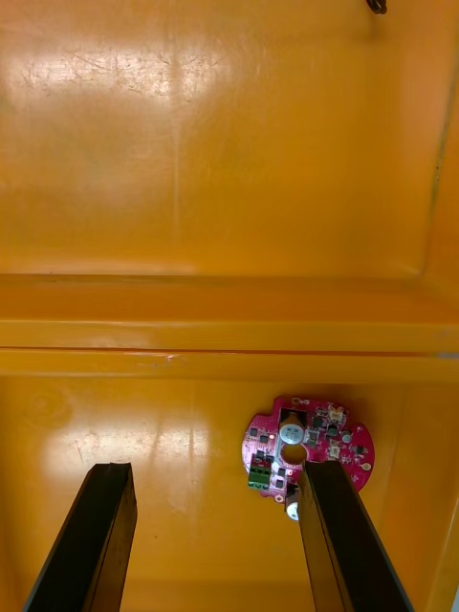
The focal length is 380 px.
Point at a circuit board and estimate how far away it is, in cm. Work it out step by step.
Position in the image: (273, 453)
Edge pixels: (243, 455), (369, 435)
Apparent size = sqrt((369 - 243)^2 + (455 - 435)^2) = 128 px
Real size: about 8.9 cm
Depth = focal length * real size / apparent size = 380 * 8.9 / 128 = 26.4 cm
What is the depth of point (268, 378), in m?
0.184
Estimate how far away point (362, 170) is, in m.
0.216
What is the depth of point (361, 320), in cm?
17.8
